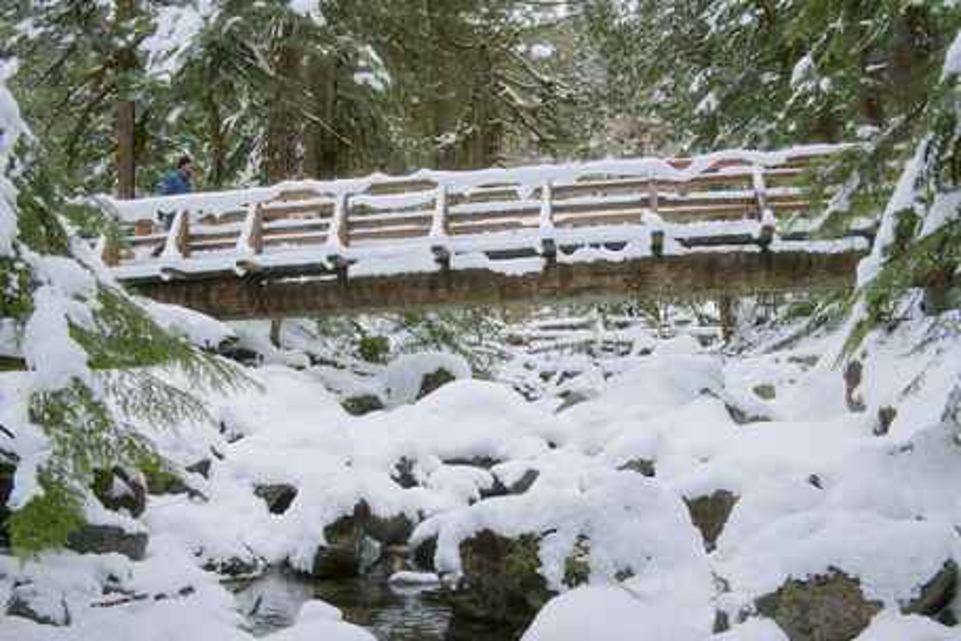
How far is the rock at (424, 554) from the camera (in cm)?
957.0
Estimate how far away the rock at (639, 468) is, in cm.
1050.8
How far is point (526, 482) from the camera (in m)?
10.539
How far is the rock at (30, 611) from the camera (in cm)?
511.7
